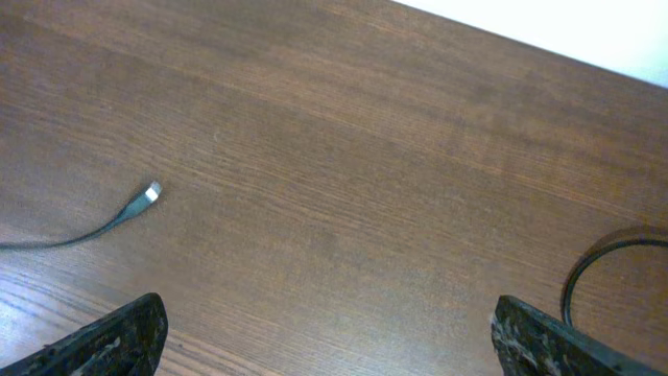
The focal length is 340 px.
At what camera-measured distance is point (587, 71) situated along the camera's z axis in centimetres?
35.6

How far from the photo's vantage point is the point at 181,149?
33.7cm

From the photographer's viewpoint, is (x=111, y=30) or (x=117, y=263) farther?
(x=111, y=30)

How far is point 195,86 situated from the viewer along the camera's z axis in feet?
1.135

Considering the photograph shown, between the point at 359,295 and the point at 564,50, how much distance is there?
32.9 centimetres

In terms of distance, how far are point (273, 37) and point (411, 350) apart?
34.0cm

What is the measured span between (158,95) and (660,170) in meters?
0.518

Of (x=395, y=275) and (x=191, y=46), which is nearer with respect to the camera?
(x=395, y=275)

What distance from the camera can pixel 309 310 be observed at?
0.318 metres

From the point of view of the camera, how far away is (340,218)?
33.0cm

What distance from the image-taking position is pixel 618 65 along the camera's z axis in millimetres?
346

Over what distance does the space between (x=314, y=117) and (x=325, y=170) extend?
0.183 feet

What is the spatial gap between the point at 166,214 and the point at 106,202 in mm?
60

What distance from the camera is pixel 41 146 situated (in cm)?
33.4

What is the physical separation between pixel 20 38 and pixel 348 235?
1.297ft

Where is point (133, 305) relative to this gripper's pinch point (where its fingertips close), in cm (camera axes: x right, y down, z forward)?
(-4.8, -0.6, -1.3)

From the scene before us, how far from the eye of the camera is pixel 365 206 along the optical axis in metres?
0.333

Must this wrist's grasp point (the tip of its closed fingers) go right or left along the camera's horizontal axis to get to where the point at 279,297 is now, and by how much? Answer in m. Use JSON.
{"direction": "left", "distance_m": 0.049}

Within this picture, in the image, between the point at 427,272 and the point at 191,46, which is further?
the point at 191,46

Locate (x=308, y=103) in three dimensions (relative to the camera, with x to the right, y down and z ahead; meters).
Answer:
(-0.023, -0.085, 0.346)

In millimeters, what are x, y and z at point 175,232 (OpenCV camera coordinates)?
(-150, 44, 326)

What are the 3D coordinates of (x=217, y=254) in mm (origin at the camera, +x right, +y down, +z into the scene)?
(-108, 64, 324)

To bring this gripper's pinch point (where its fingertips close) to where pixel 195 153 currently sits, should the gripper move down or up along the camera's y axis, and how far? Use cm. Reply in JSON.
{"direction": "up", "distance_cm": 6.9}

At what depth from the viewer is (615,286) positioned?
326 mm

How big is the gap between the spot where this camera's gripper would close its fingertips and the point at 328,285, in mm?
234
